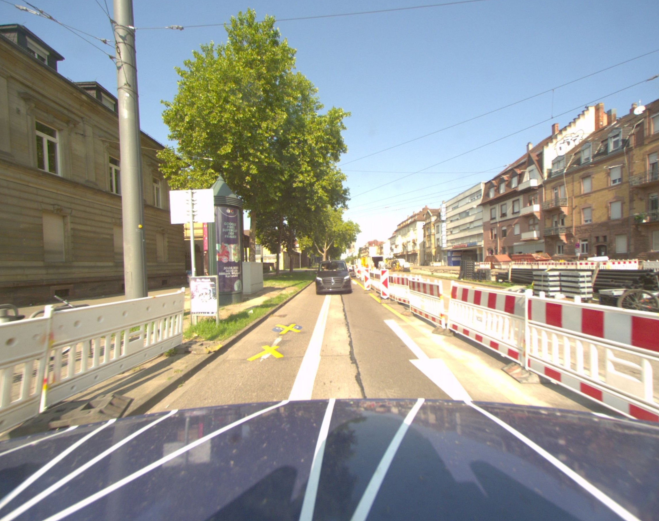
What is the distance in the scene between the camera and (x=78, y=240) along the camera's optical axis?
12401mm

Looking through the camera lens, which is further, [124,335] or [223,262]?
[223,262]

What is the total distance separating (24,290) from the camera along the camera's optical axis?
10.2m

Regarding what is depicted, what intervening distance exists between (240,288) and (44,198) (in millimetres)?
9027

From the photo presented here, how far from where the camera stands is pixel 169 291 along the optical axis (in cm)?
1647

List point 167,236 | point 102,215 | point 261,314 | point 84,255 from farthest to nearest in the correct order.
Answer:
point 167,236, point 102,215, point 84,255, point 261,314

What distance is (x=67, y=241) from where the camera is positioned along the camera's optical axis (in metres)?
12.0

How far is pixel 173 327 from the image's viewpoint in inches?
172

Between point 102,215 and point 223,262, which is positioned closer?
point 223,262

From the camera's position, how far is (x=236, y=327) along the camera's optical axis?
21.8 feet

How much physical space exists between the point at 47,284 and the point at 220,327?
10417 mm

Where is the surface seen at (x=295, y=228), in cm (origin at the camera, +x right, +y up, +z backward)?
(-546, 460, -3820)

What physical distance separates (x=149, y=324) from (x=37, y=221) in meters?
12.0

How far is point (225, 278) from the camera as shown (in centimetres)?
1044

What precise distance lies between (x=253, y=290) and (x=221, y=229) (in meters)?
4.52

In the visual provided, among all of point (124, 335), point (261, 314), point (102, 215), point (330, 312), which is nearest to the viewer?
point (124, 335)

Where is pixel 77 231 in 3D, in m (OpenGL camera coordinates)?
(-12.03, 1.35, -12.39)

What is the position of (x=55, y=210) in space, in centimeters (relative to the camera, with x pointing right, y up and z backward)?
(-1197, 215, -1138)

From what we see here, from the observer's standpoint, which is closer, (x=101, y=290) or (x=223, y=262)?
(x=223, y=262)

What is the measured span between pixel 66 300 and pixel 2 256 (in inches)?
111

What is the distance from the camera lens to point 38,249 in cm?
1076

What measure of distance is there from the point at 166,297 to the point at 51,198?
20.2 ft

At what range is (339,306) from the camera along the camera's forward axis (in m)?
10.6
